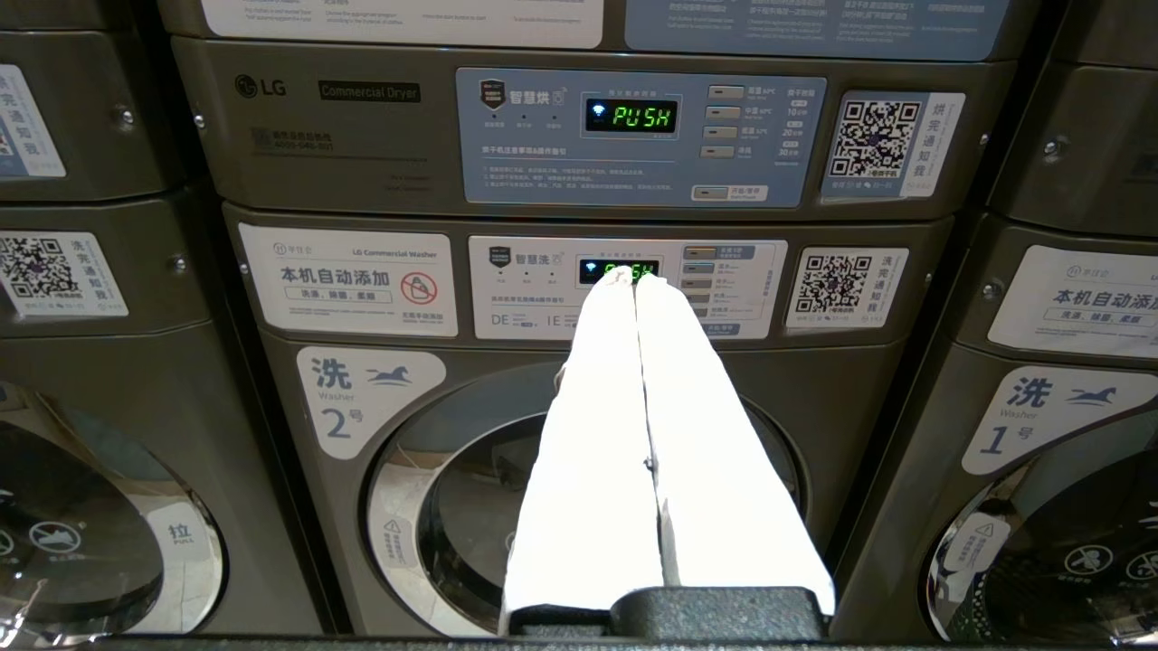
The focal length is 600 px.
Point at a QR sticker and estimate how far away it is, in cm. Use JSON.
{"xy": [878, 123], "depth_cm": 47.1}
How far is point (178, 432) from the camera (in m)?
0.634
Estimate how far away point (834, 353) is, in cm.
58.9
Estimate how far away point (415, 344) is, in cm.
55.6
